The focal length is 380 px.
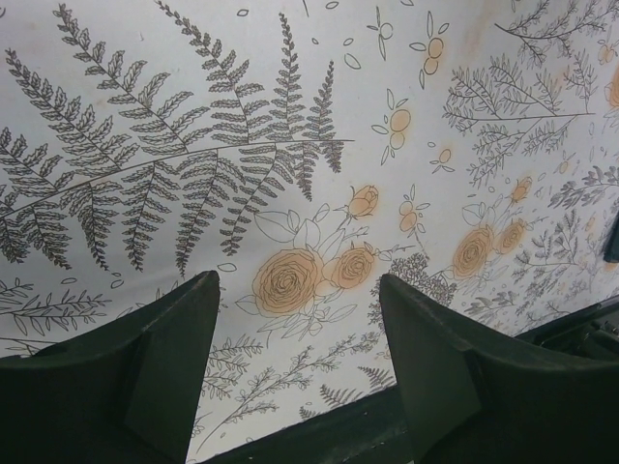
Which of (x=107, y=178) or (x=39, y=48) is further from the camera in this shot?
(x=107, y=178)

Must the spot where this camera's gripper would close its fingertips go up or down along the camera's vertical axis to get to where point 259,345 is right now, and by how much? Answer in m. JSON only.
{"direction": "down", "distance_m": 0.041}

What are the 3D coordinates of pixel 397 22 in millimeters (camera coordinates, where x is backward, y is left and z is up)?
(-164, -41, 93)

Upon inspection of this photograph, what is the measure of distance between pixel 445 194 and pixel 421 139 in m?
0.04

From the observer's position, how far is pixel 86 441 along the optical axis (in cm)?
6.5

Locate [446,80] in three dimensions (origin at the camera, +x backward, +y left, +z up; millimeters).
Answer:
(-191, -73, 78)

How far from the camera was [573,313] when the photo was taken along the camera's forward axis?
1.371 ft

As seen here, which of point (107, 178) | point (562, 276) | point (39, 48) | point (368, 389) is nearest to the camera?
point (39, 48)

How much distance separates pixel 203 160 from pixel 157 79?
0.03 meters

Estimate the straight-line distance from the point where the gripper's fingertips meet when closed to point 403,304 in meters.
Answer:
0.05

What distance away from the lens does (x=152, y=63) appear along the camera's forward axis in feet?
0.41

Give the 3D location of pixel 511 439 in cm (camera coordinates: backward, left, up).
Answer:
(-6.1, -3.4, -3.3)

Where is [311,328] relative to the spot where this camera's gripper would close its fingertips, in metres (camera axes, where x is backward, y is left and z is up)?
(-0.069, -0.007, -0.035)

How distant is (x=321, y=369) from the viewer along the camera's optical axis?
240 mm

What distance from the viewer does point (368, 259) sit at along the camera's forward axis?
0.713 feet

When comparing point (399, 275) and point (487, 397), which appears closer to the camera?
point (487, 397)

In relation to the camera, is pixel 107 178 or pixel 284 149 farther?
pixel 284 149

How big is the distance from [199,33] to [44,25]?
46 mm

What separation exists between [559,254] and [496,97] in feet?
0.65

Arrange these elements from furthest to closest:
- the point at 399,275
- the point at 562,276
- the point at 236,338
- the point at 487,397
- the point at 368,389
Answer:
the point at 562,276, the point at 368,389, the point at 399,275, the point at 236,338, the point at 487,397

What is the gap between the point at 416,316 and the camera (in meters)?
0.10

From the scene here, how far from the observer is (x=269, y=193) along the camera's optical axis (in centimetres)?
16.9

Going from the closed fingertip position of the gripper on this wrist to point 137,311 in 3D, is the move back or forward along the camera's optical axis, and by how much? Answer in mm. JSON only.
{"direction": "back", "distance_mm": 48}

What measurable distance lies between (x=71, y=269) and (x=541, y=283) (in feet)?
1.21

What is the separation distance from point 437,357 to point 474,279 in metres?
0.22

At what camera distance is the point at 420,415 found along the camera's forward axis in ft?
0.33

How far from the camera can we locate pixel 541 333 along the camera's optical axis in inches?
15.58
